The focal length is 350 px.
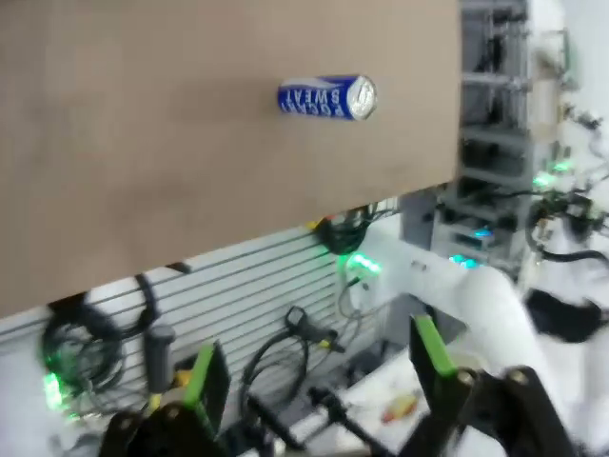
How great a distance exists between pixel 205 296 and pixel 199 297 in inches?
0.43

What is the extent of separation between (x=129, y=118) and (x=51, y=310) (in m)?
0.291

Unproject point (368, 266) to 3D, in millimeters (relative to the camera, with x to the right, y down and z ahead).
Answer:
(160, 69, 770)

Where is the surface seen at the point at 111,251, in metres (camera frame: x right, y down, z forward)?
(-0.214, 0.018, 0.356)

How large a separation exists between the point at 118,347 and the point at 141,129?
0.351 metres

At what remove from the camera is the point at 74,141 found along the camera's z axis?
0.295 metres

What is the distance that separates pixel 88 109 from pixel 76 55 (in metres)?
0.060

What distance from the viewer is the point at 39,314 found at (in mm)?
375

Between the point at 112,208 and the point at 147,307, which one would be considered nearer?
the point at 112,208

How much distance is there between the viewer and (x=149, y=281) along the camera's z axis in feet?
1.686

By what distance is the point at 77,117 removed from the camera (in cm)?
28.9

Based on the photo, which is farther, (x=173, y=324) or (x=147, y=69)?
(x=173, y=324)

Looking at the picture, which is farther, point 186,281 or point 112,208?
point 186,281

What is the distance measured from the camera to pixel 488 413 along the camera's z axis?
0.083m

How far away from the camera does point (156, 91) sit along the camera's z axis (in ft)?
1.116

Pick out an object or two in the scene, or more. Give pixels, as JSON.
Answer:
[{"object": "blue can", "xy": [327, 98]}]

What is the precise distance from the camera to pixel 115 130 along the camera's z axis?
12.75 inches

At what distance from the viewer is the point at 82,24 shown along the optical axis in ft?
0.839
